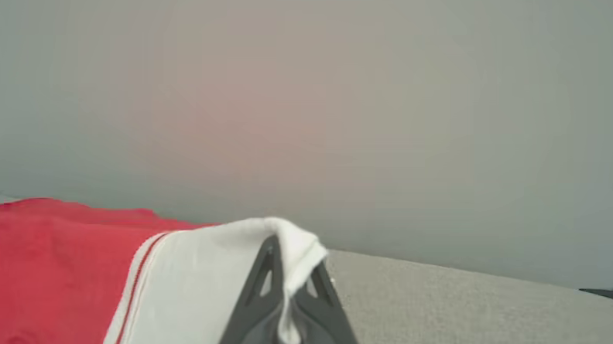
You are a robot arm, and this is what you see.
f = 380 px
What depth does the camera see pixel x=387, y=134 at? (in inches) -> That's 19 in.
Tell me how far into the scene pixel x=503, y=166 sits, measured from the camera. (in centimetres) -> I'd say 47 cm.
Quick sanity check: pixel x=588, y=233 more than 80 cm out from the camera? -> no
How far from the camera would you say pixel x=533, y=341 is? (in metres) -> 0.29 m, roughly.
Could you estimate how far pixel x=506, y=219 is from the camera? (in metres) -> Around 0.51 m.
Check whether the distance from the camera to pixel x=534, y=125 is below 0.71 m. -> yes
